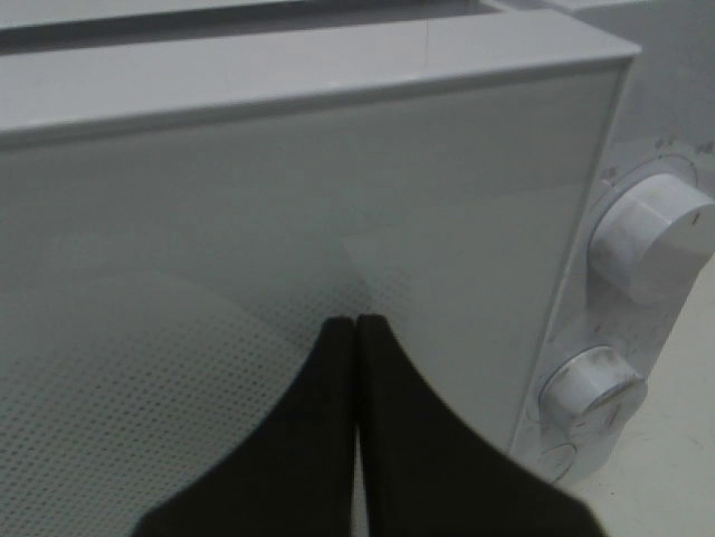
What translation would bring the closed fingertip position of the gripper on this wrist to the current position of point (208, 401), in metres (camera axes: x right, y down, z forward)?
(-0.033, 0.004, 0.005)

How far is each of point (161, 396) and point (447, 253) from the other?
0.238ft

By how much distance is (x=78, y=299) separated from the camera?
10.2cm

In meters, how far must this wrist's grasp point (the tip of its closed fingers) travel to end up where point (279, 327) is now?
0.02

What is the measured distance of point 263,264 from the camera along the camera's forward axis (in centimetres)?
11.4

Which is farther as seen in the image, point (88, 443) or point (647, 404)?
point (647, 404)

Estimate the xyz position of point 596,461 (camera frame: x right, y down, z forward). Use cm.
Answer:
(13.0, 11.7, 30.1)

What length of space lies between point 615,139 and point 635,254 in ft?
0.12

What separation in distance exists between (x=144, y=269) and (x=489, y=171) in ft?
0.25

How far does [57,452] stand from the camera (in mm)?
116

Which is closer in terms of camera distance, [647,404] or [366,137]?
[366,137]

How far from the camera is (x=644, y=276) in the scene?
185 millimetres

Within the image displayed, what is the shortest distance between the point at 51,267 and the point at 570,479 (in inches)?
11.42

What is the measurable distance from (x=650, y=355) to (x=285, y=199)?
0.23 meters

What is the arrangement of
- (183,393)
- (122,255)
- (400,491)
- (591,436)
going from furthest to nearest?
(591,436), (183,393), (122,255), (400,491)

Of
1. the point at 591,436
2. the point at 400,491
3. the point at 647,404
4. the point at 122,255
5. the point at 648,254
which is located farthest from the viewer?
the point at 647,404

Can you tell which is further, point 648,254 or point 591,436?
point 591,436

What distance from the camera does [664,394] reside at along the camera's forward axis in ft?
1.17

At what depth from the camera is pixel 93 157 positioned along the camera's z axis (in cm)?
9.1

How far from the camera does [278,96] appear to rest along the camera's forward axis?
0.321 ft

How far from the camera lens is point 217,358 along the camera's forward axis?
0.396 ft

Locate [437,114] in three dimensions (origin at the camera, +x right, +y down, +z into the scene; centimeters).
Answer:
(1.7, -2.6, 11.2)

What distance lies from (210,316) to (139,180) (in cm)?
3.3

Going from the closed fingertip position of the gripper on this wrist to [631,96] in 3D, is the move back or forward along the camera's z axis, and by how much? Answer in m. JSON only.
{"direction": "forward", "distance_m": 0.050}

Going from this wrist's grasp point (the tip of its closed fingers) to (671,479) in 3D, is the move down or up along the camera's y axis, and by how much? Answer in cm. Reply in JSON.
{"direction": "down", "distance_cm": 9.9}

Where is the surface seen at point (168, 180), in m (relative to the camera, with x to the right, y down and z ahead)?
(-0.033, -0.011, 0.097)

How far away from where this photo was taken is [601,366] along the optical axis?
222 millimetres
